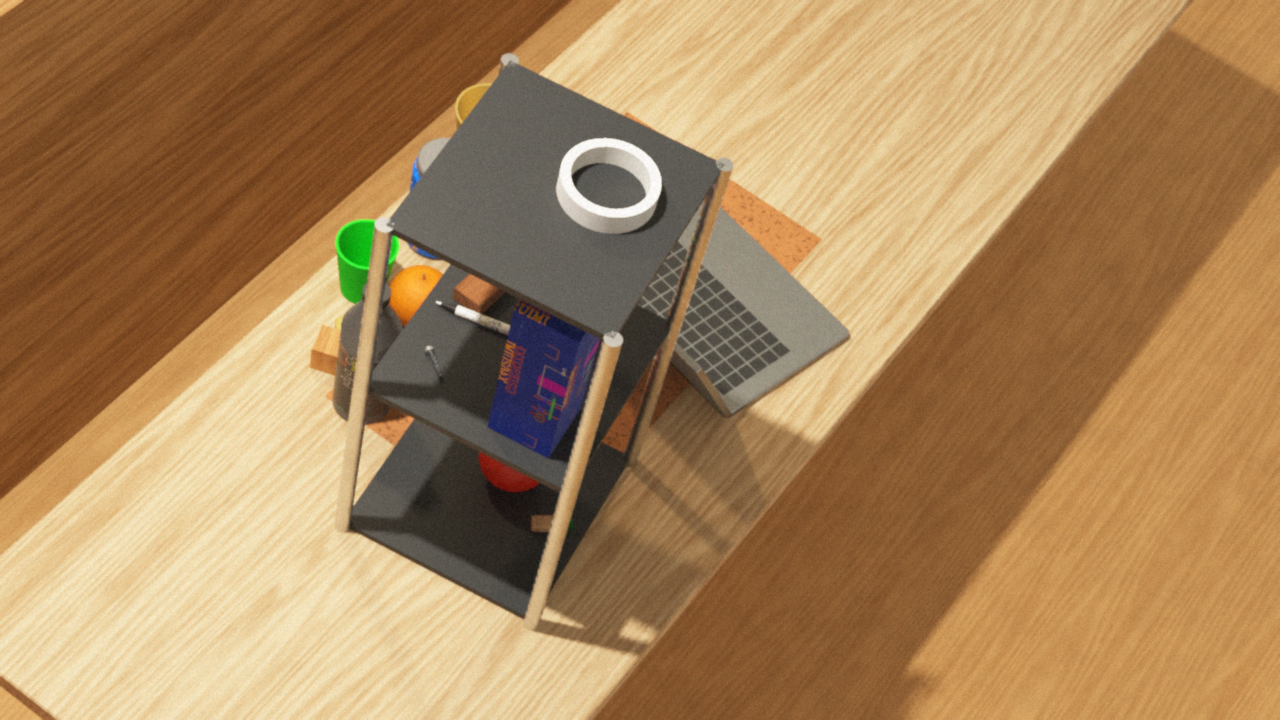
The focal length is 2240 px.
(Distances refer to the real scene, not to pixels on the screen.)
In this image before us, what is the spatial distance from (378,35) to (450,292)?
3.370 feet

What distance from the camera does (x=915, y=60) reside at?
118.73 inches

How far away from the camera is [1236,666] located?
10.752 ft

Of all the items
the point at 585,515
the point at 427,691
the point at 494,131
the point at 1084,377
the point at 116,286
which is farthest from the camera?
the point at 1084,377

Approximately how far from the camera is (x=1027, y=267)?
3661 millimetres

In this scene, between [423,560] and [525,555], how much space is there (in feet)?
0.367

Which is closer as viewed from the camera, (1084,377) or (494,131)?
(494,131)

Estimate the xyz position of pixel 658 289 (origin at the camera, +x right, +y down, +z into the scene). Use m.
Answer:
(0.022, -0.084, 2.688)

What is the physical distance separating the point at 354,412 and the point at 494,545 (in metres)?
0.277

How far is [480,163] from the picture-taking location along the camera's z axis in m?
2.085

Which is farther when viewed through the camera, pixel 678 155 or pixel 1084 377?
pixel 1084 377

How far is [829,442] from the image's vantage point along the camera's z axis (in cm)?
338.2

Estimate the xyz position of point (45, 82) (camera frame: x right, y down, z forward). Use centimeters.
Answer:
(-67.4, -31.5, 254.4)

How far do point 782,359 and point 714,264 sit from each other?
155 mm

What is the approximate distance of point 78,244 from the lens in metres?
2.835

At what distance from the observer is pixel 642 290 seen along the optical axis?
2.031 meters

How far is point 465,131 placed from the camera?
2104mm

